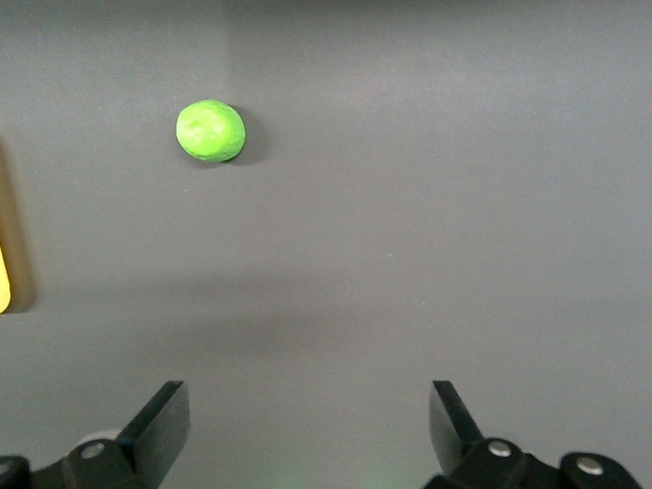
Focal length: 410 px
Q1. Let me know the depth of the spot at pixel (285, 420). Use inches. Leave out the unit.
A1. 24.8

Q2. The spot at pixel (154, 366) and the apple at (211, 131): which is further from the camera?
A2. spot at pixel (154, 366)

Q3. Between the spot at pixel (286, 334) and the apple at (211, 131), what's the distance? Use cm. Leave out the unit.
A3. 29.8

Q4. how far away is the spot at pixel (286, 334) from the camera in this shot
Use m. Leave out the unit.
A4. 0.598

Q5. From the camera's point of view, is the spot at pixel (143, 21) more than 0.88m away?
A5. no

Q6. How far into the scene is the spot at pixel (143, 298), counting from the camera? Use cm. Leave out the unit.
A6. 59.2

